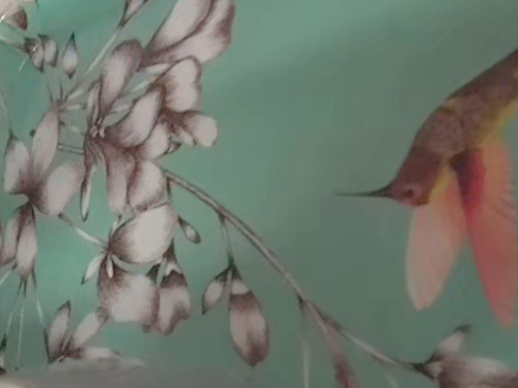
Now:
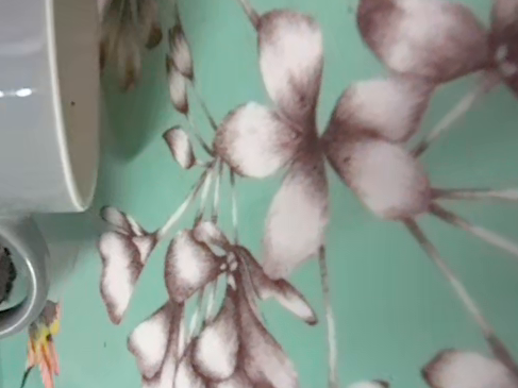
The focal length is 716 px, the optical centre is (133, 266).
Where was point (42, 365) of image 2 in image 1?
out of view
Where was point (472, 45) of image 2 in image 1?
out of view
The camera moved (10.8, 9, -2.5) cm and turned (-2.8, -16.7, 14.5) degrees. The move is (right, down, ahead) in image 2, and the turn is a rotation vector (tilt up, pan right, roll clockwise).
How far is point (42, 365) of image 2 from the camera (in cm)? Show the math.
Same point in image 1: out of view, so can't triangulate
Depth ≈ 28.0 cm
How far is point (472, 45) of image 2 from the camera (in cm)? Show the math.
Same point in image 1: out of view, so can't triangulate
Depth ≈ 10.8 cm
